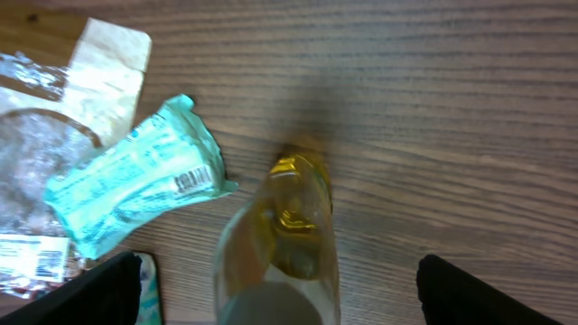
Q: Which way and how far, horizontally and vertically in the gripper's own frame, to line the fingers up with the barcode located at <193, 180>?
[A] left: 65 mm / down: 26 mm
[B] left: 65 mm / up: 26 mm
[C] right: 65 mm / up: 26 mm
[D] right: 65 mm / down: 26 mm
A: [A] left: 65 mm / down: 26 mm
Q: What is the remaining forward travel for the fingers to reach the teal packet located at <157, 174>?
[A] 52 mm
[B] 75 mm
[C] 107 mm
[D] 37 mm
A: [C] 107 mm
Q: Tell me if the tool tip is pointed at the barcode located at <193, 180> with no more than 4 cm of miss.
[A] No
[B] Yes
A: [A] No
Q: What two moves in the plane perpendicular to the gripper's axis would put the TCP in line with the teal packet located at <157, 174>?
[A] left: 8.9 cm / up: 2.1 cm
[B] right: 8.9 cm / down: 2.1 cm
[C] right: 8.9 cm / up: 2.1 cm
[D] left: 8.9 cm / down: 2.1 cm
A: [D] left: 8.9 cm / down: 2.1 cm
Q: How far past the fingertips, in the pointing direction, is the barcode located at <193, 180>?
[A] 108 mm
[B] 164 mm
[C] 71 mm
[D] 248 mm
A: [A] 108 mm
